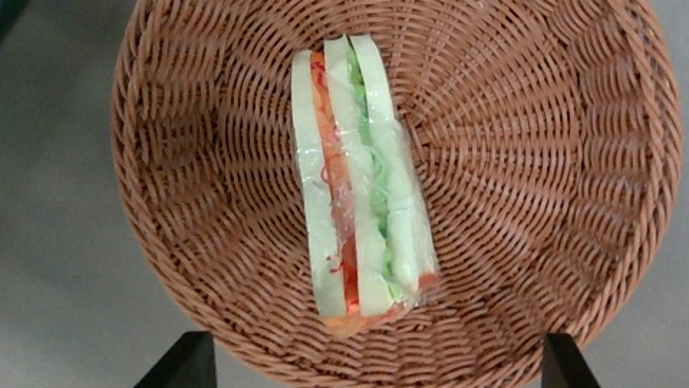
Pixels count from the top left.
The TCP must translate sideways to align with the sandwich, by 0.6 in left.
To point right at the basket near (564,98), I need to shift 3.6 in right and 2.5 in up.
The forward offset of the basket from the gripper's fingertips along the approach axis is 6.2 in.
In the end effector frame, the vertical misalignment between the approach axis and the sandwich is 1.0 in up.
